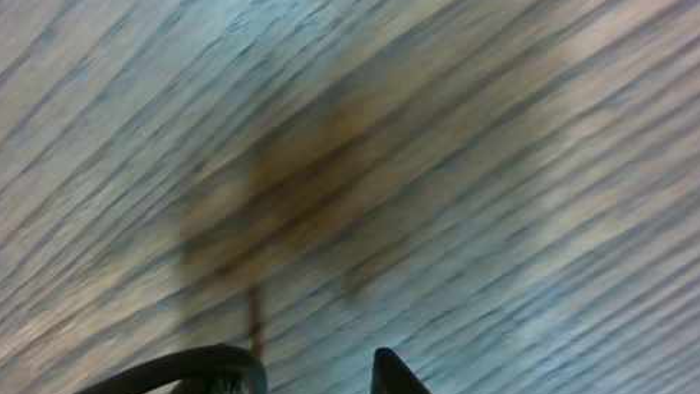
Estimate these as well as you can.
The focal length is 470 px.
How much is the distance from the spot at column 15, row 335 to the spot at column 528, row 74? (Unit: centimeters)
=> 14.3
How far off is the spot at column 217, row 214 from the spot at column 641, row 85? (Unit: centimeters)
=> 9.9
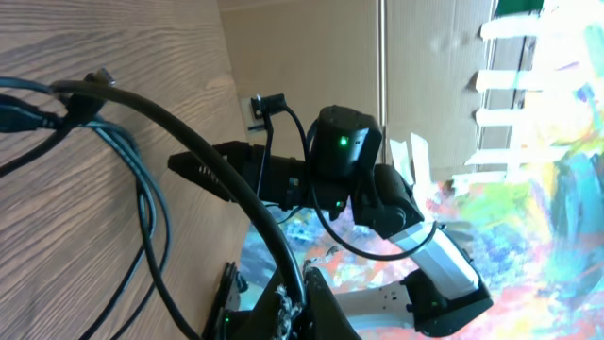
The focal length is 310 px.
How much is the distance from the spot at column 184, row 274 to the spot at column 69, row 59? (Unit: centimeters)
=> 33.7
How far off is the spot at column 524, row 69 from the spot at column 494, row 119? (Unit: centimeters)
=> 15.8
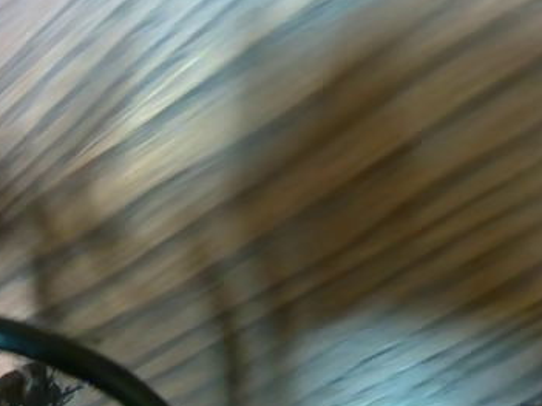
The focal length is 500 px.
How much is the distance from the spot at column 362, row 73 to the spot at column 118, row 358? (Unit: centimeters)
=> 7.5
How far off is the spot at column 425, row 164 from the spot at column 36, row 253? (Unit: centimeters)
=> 7.6
